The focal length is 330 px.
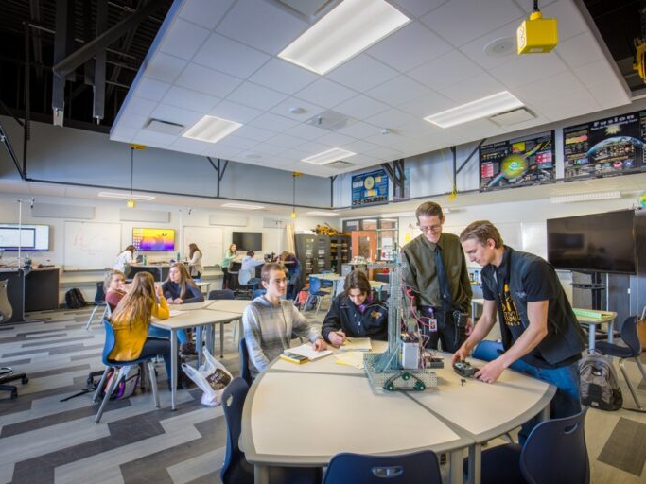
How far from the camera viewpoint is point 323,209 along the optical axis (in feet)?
32.7

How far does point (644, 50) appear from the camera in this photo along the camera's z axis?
3006 millimetres

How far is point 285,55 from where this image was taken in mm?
2969

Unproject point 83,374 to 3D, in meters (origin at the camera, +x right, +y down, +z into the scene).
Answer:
(-2.73, 1.52, 3.83)

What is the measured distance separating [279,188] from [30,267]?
18.4 feet

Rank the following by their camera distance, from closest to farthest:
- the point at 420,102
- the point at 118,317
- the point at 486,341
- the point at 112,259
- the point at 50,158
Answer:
the point at 486,341, the point at 118,317, the point at 420,102, the point at 50,158, the point at 112,259

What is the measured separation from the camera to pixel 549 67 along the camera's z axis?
119 inches

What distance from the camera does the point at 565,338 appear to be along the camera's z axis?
159 cm

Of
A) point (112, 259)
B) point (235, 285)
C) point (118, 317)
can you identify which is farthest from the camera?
point (235, 285)

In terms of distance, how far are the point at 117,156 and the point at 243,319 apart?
6.29 meters

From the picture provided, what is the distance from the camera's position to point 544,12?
2352mm

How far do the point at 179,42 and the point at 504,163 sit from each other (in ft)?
18.2

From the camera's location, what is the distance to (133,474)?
2.16m

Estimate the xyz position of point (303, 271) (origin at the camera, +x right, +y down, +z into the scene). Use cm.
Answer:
(-63, 96, 1063)

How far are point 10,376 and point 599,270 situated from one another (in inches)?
293

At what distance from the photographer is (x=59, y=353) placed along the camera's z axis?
4545 mm

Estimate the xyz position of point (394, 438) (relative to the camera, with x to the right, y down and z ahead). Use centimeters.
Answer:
(25, 69, 116)

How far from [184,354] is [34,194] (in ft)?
19.6

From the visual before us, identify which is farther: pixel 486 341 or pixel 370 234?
pixel 370 234

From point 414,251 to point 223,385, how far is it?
6.86 ft

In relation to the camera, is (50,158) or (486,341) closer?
(486,341)

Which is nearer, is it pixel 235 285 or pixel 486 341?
pixel 486 341

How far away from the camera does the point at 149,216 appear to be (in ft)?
28.8
